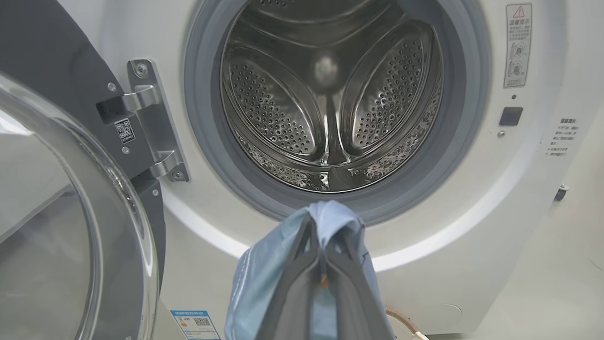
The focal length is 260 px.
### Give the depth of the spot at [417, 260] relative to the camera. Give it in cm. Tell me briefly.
Close to 36.8cm.

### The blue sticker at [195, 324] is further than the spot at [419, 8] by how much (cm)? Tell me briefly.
16.2cm, approximately.

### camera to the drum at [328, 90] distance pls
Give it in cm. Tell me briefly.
61.0cm or so.

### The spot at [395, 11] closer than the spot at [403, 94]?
yes

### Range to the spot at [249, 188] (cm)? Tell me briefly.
Its depth is about 34.6cm.

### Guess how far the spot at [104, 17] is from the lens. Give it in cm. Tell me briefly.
Estimated at 25.2cm.

